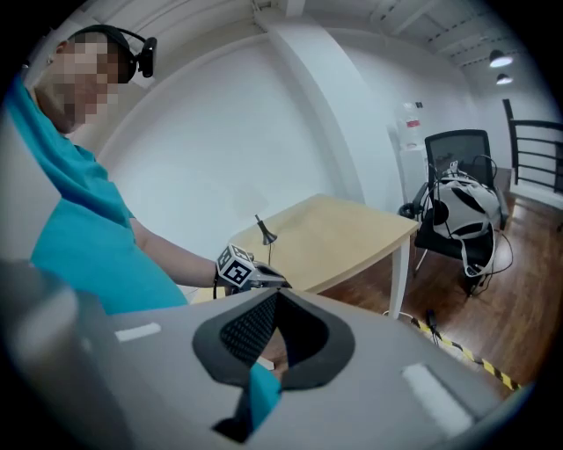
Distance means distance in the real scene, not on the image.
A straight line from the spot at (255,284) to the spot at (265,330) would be 265 millimetres long.
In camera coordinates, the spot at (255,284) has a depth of 309 millimetres.
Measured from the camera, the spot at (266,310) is 68 millimetres away.
